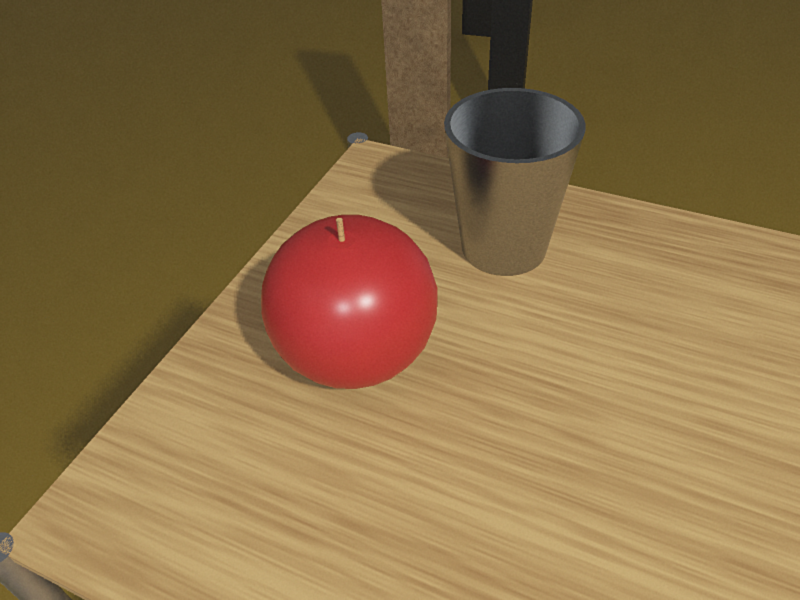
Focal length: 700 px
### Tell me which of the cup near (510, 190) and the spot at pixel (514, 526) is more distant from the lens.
The cup near (510, 190) is more distant.

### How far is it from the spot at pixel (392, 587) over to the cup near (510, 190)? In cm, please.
Close to 17.4 cm.

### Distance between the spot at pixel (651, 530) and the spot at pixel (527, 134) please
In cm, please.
19.8 cm

